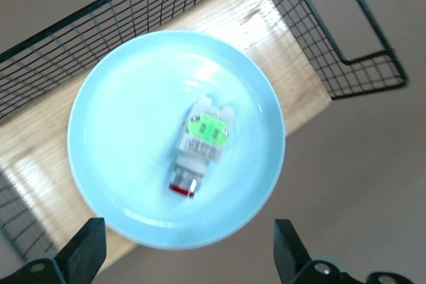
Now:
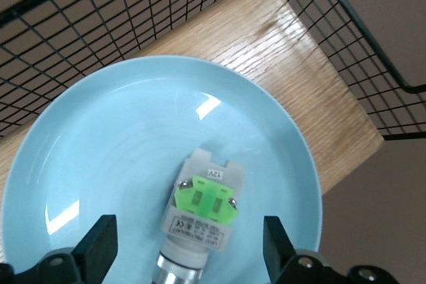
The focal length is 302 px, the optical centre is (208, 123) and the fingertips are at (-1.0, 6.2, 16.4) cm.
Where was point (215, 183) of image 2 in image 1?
[215, 119]
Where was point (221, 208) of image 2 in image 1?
[218, 135]
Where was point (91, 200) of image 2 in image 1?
[127, 131]
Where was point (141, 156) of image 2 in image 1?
[162, 101]
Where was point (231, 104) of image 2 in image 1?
[225, 68]
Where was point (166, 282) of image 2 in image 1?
[181, 182]
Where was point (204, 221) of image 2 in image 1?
[207, 143]
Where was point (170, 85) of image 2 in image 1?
[183, 52]
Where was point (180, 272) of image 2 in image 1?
[190, 177]
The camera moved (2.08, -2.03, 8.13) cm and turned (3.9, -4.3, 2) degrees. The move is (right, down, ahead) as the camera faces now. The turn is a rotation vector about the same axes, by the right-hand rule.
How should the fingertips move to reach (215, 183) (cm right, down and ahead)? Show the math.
Match in image 1: (215, 119)
Lens distortion: small
With the camera's turn undone = (215, 119) rotated by (-3.9, 4.3, -2) degrees = (238, 139)
Disparity in y = 139 - 183 = -44 px
Pixels from centre = 139 - 123 = 16 px
Depth = (focal length × move down - pixels from centre × move ahead) / disparity = (302 × (-2.03) - 16 × 8.13) / (-44) = (-613.06 - 130.08) / (-44) = -743.14 / (-44) = 16.9 cm
Right of the camera = (x - centre x) × depth / focal length = (215 - 208) × 16.9 / 302 = 0.4 cm
Down from the camera = (y - centre y) × depth / focal length = (183 - 123) × 16.9 / 302 = 3.4 cm
Offset = (right, down, depth) - fingertips = (0.4, 3.4, 16.9) - (-1.0, 6.2, 16.4) = (1.4, -2.8, 0.5) cm
Would the fingertips close on that exact spot? no
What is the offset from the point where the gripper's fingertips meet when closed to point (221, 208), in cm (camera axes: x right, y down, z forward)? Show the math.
Match in image 1: (218, 135)
Lens distortion: small
With the camera's turn undone = (218, 135) rotated by (-3.9, 4.3, -2) degrees = (242, 155)
Disparity in y = 155 - 208 = -53 px
Pixels from centre = 155 - 123 = 32 px
Depth = (focal length × move down - pixels from centre × move ahead) / disparity = (302 × (-2.03) - 32 × 8.13) / (-53) = (-613.06 - 260.16) / (-53) = -873.22 / (-53) = 16.5 cm
Right of the camera = (x - centre x) × depth / focal length = (221 - 208) × 16.5 / 302 = 0.7 cm
Down from the camera = (y - centre y) × depth / focal length = (208 - 123) × 16.5 / 302 = 4.6 cm
Offset = (right, down, depth) - fingertips = (0.7, 4.6, 16.5) - (-1.0, 6.2, 16.4) = (1.7, -1.6, 0.1) cm
Would the fingertips close on that exact spot? maybe
